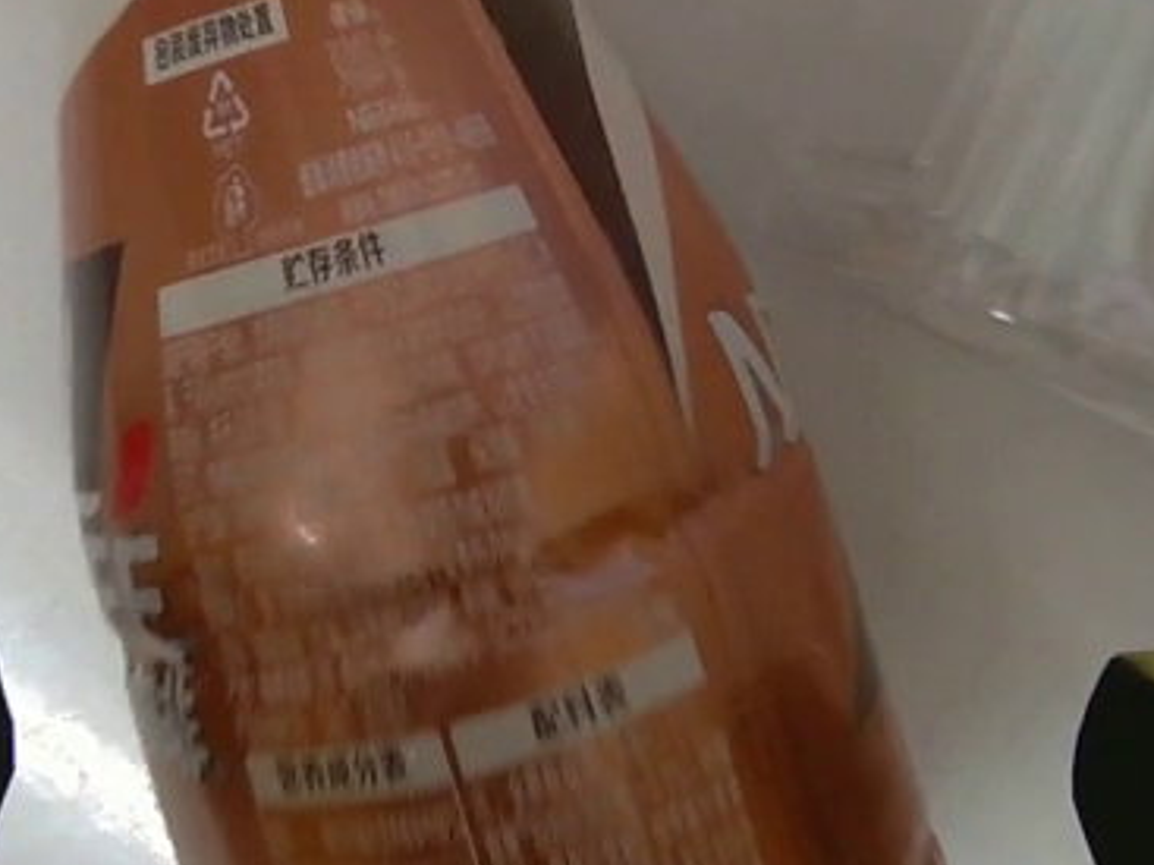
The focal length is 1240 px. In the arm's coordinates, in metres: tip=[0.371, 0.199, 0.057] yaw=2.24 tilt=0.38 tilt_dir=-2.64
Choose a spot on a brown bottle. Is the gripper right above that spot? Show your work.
Brown bottle: pixel (438, 451)
Where the gripper would land: (543, 703)
Error right in the image ~ -0.008 m
Error up in the image ~ 0.023 m
Image right, in the arm's axes = (cos(yaw), sin(yaw)) = (cos(2.24), sin(2.24)) = (-0.620, 0.784)
Image up, in the arm's axes = (-sin(yaw), cos(yaw)) = (-0.784, -0.620)
Move = error right * image right + error up * image up = -0.008 * (-0.620, 0.784) + 0.023 * (-0.784, -0.620) = (-0.013, -0.021) m
New position = tip + move = (0.371, 0.199) + (-0.013, -0.021) = (0.358, 0.178) m
Length of the move = sqrt((-0.013)**2 + (-0.021)**2) = 0.025 m
Lined up (within 0.02 m)? 0.025 >= 0.02, so no
